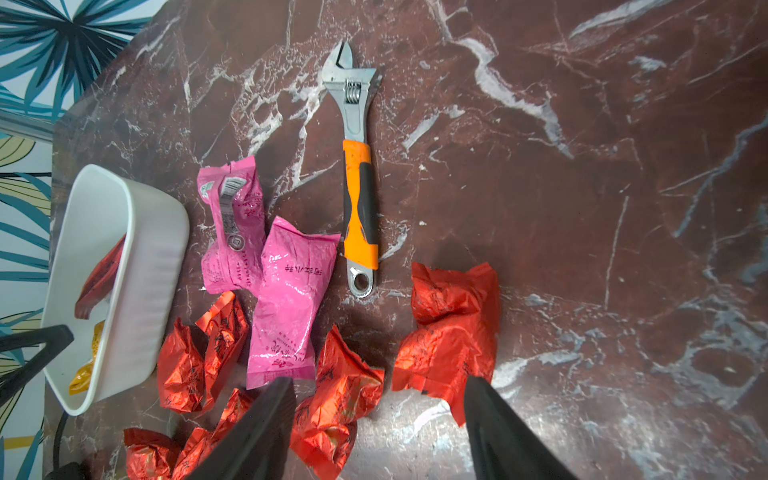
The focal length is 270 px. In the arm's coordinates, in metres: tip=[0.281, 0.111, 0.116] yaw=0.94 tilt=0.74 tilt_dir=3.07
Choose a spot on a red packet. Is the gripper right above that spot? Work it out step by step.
Red packet: at (449, 351)
Where the gripper would land: (431, 346)
Gap right in the picture ≈ 0.009 m
Gap up in the picture ≈ -0.002 m
Picture right, in the arm's axes = (cos(yaw), sin(yaw)) = (cos(0.94), sin(0.94)) = (0.590, 0.808)
Picture up, in the arm's axes = (-sin(yaw), cos(yaw)) = (-0.808, 0.590)
Move = gap right × picture right + gap up × picture up = 0.009 × (0.590, 0.808) + (-0.002) × (-0.808, 0.590) = (0.007, 0.006) m
New position = tip + move = (0.281, 0.111) + (0.007, 0.006) = (0.288, 0.117) m
Distance to move = √(0.007² + 0.006²) = 0.009 m
Lined up (within 0.02 m)? 0.009 < 0.02, so yes
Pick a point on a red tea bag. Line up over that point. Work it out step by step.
Red tea bag: at (180, 361)
Where the gripper would land: (431, 346)
Gap right in the picture ≈ -0.262 m
Gap up in the picture ≈ -0.044 m
Picture right, in the arm's axes = (cos(yaw), sin(yaw)) = (cos(0.94), sin(0.94)) = (0.590, 0.808)
Picture up, in the arm's axes = (-sin(yaw), cos(yaw)) = (-0.808, 0.590)
Move = gap right × picture right + gap up × picture up = -0.262 × (0.590, 0.808) + (-0.044) × (-0.808, 0.590) = (-0.119, -0.238) m
New position = tip + move = (0.281, 0.111) + (-0.119, -0.238) = (0.162, -0.127) m
Distance to move = √((-0.119)² + (-0.238)²) = 0.266 m
Lined up before the move (within 0.02 m)? 0.266 ≥ 0.02, so no
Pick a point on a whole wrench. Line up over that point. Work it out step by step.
Whole wrench: at (345, 81)
Where the gripper would land: (431, 346)
Gap right in the picture ≈ -0.074 m
Gap up in the picture ≈ 0.190 m
Picture right, in the arm's axes = (cos(yaw), sin(yaw)) = (cos(0.94), sin(0.94)) = (0.590, 0.808)
Picture up, in the arm's axes = (-sin(yaw), cos(yaw)) = (-0.808, 0.590)
Move = gap right × picture right + gap up × picture up = -0.074 × (0.590, 0.808) + 0.190 × (-0.808, 0.590) = (-0.197, 0.052) m
New position = tip + move = (0.281, 0.111) + (-0.197, 0.052) = (0.084, 0.163) m
Distance to move = √((-0.197)² + 0.052²) = 0.204 m
Lined up before the move (within 0.02 m)? 0.204 ≥ 0.02, so no
